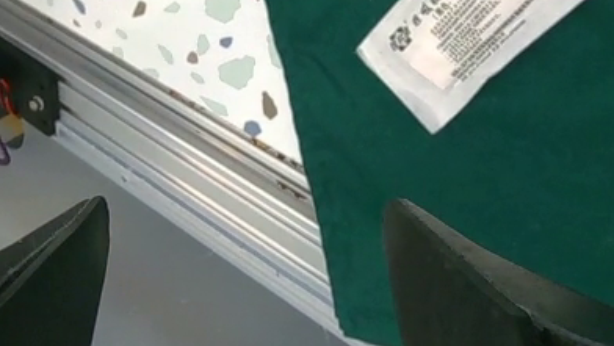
[request] How far sideways must you move the gripper to be aligned with the drape at 551,158? No need to be exact. Tell me briefly.
[reply] Around 14cm right.
[request] Guess how far the drape at 551,158 is from the lens. No need to be exact. Answer in a sentence.
[reply] It's roughly 29cm from the lens.
